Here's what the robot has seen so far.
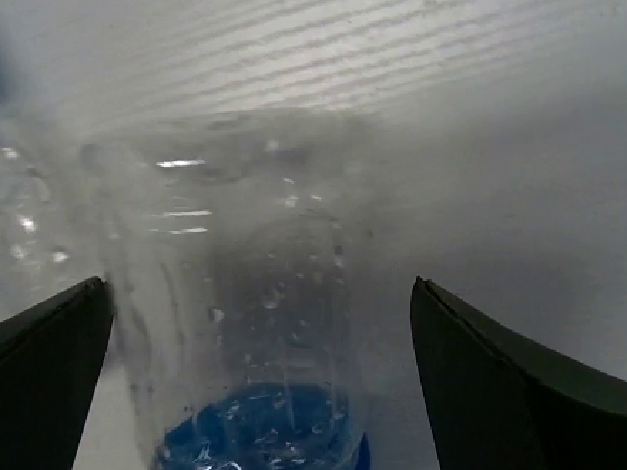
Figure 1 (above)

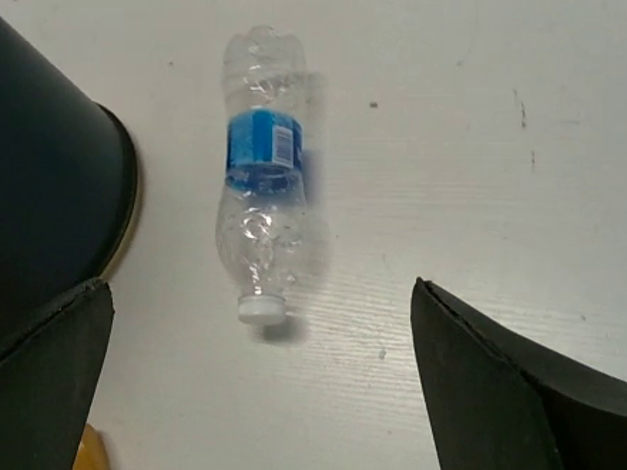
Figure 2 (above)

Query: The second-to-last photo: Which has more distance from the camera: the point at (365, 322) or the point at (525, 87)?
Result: The point at (365, 322).
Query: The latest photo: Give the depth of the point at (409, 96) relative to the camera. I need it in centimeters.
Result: Around 44.3 centimetres.
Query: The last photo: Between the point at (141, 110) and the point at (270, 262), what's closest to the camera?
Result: The point at (270, 262).
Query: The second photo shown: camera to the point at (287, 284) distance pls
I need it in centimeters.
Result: Around 39.8 centimetres.
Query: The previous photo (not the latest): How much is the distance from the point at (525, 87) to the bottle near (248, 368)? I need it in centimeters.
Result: Around 12.6 centimetres.
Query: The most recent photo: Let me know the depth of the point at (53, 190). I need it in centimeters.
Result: Around 38.0 centimetres.
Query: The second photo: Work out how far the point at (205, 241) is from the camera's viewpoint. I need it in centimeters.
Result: Around 44.1 centimetres.
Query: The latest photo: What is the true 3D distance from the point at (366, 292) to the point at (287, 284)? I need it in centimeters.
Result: Around 5.6 centimetres.
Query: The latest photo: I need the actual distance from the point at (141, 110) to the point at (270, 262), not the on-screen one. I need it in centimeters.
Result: Around 22.2 centimetres.
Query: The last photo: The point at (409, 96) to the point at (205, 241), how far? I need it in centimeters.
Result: Around 19.8 centimetres.
